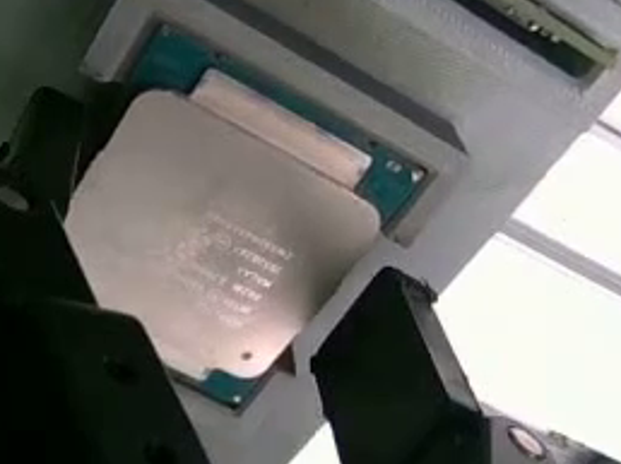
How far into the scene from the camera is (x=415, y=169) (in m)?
0.148

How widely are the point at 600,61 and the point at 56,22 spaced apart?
0.250 ft

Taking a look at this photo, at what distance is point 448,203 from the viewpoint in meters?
0.163

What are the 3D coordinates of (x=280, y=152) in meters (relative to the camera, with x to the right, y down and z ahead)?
(-0.005, -0.012, 0.141)

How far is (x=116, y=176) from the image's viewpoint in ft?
0.456

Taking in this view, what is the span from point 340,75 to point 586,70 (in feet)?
0.109

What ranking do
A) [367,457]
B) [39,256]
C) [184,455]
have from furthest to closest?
[367,457]
[39,256]
[184,455]

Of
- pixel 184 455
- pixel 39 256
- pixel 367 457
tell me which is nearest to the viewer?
pixel 184 455

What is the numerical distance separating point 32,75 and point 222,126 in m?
0.033

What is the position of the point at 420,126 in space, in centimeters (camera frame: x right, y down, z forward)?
(1.6, -1.6, 14.6)

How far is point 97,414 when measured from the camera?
7.6cm

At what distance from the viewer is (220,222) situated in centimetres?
14.4

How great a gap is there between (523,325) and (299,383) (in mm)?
44

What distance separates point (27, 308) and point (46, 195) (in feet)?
0.101

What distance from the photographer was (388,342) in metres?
0.140

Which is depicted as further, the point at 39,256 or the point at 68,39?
the point at 68,39

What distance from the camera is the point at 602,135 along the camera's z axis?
6.66 inches

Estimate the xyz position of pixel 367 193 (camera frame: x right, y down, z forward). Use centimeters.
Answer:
(0.8, -0.6, 14.8)

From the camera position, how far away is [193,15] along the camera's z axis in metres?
0.132

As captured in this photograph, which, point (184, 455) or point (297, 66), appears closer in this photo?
point (184, 455)

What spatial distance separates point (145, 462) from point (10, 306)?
2.5 cm

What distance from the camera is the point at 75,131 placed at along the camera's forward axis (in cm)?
13.4

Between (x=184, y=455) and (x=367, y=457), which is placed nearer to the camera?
(x=184, y=455)
